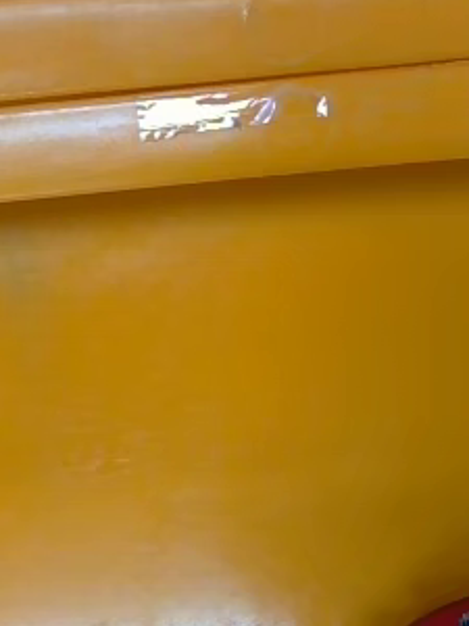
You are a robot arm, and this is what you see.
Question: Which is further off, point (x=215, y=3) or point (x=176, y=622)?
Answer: Point (x=176, y=622) sits farther back.

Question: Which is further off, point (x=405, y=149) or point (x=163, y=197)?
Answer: Point (x=163, y=197) sits farther back.

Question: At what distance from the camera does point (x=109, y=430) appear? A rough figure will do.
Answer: 22 centimetres.

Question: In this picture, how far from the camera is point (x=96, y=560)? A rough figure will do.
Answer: 23 centimetres, roughly.

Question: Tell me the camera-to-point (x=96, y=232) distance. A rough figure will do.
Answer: The camera is 21 centimetres from point (x=96, y=232).

